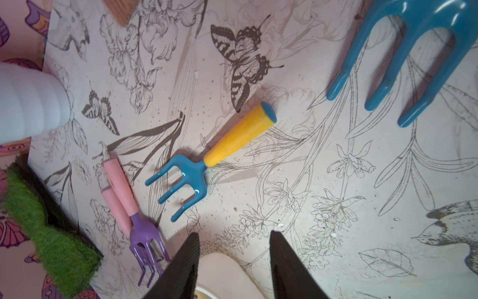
From the fingertips, the distance to the blue fork at pixel x=425, y=15 comes to 19.2cm.
The distance separating the yellow fork handle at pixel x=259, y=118 from the fingertips is 10.5cm.
